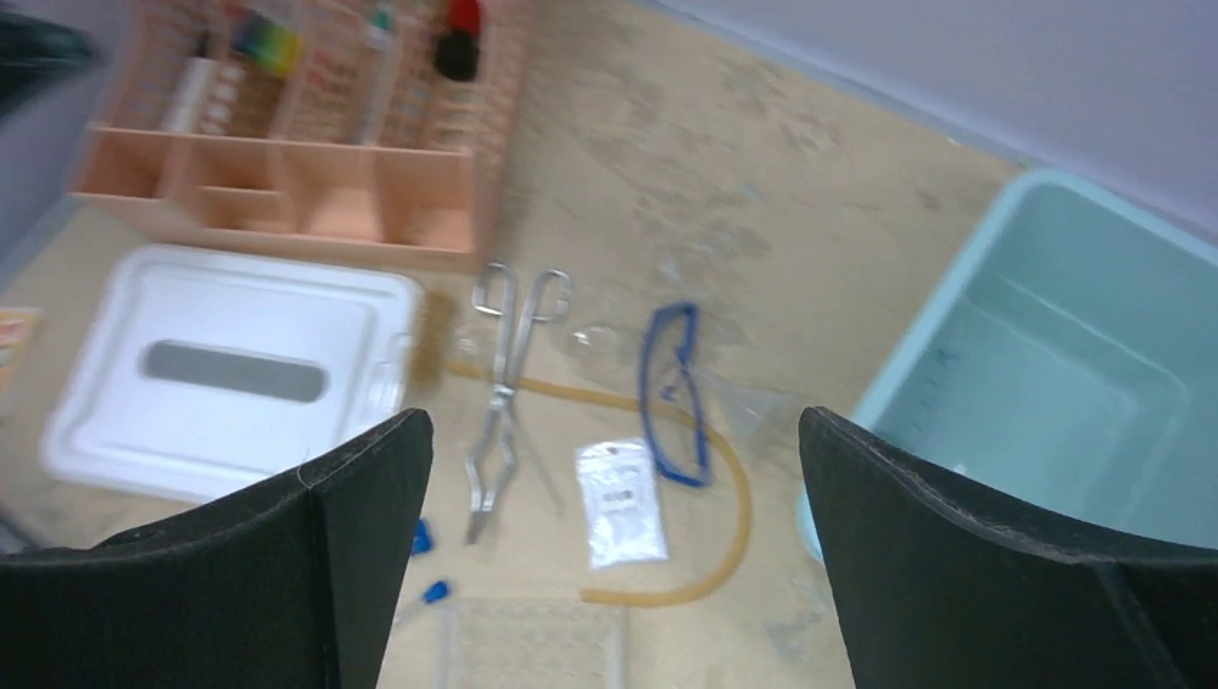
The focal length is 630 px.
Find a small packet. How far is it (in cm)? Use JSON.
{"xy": [615, 470], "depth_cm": 49.1}
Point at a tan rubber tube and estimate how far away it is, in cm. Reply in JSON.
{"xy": [691, 592], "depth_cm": 46.5}
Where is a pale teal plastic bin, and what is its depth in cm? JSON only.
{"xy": [1046, 383], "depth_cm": 49.0}
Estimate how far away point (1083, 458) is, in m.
0.471
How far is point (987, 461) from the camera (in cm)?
47.6
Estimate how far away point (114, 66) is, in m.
0.614
